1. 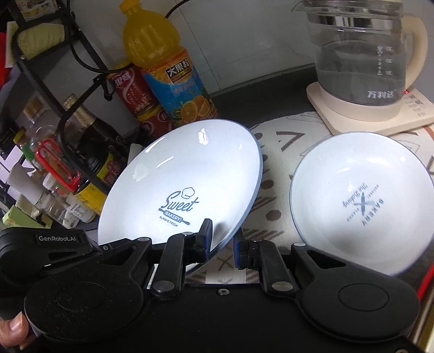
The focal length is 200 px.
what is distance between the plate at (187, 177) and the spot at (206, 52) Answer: Just about 25.2 cm.
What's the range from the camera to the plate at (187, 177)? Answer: The plate at (187, 177) sits about 21.8 cm away.
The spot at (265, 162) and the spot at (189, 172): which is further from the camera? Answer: The spot at (265, 162), I'd say.
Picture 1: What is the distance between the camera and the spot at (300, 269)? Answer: It's roughly 7.1 cm from the lens.
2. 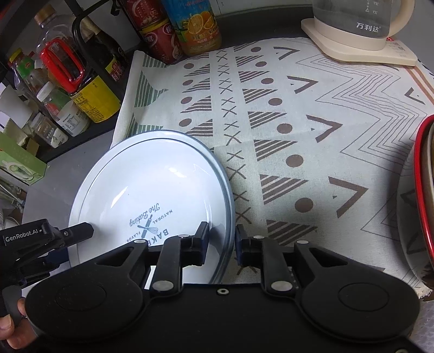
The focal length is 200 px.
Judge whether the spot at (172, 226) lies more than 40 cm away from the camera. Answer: no
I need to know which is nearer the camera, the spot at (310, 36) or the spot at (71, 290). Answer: I'd say the spot at (71, 290).
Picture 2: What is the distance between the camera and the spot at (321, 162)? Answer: The camera is 19.4 cm from the spot at (321, 162).
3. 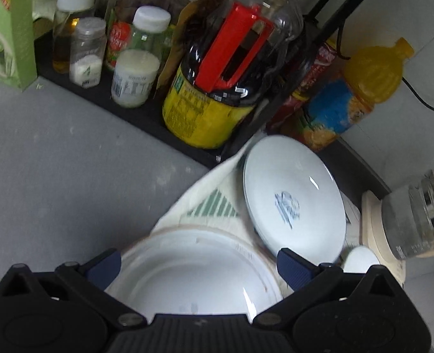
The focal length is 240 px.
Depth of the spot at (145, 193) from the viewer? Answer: 26.7 cm.
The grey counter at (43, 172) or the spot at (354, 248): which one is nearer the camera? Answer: The grey counter at (43, 172) sits closer.
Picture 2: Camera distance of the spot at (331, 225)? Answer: I'd estimate 16.8 cm.
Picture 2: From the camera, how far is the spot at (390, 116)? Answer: About 19.2 cm.
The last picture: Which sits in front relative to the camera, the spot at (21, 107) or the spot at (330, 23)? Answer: It looks like the spot at (330, 23) is nearer.
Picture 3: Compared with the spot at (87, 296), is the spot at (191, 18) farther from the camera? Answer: yes
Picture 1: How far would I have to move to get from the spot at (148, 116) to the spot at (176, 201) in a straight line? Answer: roughly 20.4 cm
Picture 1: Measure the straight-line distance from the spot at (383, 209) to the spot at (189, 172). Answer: Approximately 22.5 cm.
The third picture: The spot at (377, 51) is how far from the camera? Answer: Around 24.2 cm.
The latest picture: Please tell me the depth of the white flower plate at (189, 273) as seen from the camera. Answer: The camera is 23.1 cm from the white flower plate at (189, 273).
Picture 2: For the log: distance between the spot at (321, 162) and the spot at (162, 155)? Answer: Estimated: 16.1 cm.
